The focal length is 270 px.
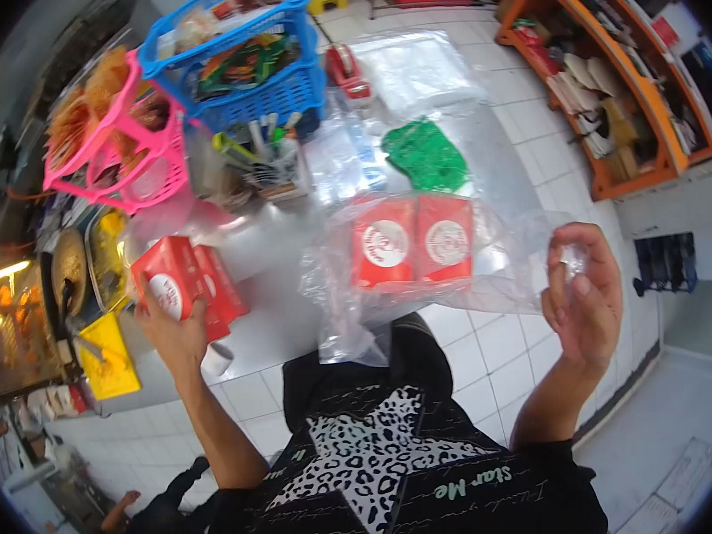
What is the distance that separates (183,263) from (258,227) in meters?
0.448

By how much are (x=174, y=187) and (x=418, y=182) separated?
56.8 cm

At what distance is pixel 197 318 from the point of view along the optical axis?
1.035ft

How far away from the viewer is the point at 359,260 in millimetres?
476

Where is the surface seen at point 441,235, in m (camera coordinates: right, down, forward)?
(0.158, -0.058, 0.489)

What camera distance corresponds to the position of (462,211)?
49.5cm

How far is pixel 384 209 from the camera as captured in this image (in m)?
0.489

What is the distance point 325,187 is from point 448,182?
258mm

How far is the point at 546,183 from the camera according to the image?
1.336 meters

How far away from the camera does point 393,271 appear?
48.2 centimetres

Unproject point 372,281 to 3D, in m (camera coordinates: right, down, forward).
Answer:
(0.029, 0.024, 0.470)

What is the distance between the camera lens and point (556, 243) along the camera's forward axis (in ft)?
0.602

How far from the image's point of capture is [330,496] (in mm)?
177

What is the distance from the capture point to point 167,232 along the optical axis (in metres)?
0.486

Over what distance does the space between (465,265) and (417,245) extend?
0.340 ft

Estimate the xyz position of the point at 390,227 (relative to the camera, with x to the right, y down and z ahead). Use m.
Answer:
(0.062, -0.071, 0.482)
